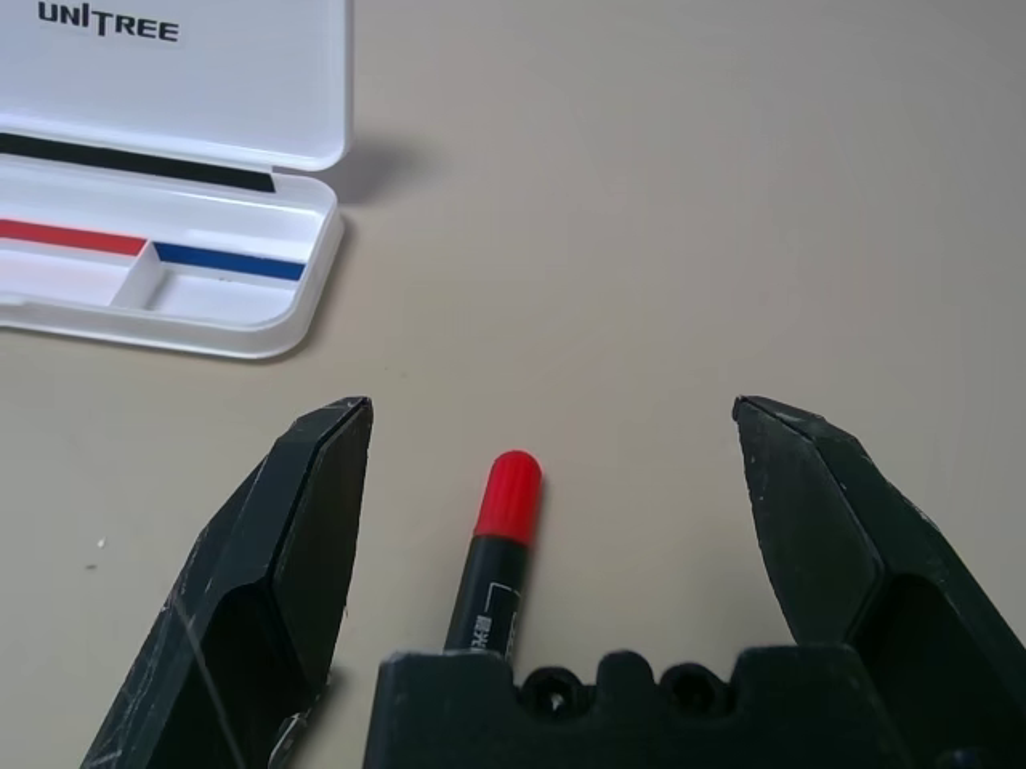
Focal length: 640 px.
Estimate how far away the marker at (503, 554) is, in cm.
19.2
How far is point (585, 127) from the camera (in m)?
0.334
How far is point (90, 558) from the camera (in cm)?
17.9
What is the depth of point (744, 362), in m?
0.248
